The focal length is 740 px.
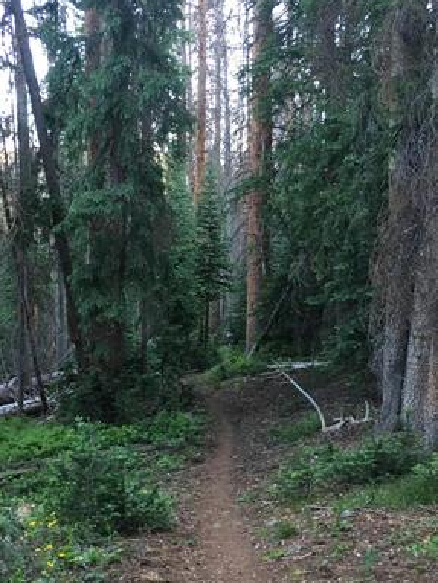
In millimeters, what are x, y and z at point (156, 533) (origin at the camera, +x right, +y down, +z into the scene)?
(-669, 2585, 7808)

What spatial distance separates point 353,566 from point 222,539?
1.95 metres

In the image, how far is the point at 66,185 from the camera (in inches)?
725

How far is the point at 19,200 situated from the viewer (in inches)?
526

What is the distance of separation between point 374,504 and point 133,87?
10440mm

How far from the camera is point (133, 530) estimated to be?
769 centimetres

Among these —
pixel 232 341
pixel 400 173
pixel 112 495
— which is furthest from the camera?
pixel 232 341

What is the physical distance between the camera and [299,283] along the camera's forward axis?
1866 cm

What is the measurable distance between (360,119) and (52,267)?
33.1ft

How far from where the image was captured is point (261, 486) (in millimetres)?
10179

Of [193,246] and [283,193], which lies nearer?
[283,193]

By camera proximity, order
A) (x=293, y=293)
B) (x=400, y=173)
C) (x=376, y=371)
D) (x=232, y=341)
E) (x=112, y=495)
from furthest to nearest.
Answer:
1. (x=232, y=341)
2. (x=293, y=293)
3. (x=376, y=371)
4. (x=400, y=173)
5. (x=112, y=495)

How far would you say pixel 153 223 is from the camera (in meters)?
15.8

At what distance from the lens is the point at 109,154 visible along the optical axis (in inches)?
624

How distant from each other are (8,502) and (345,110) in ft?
27.5

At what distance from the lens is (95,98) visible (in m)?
15.6

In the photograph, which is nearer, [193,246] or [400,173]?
[400,173]

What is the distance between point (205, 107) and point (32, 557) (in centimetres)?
2721

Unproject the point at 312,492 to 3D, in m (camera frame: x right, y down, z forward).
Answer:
(1.13, 2.44, 8.89)

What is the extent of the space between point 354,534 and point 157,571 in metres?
1.91

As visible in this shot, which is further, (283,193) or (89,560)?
(283,193)

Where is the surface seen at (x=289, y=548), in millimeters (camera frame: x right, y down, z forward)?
(688, 2521, 7156)

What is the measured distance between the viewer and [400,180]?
9046 millimetres
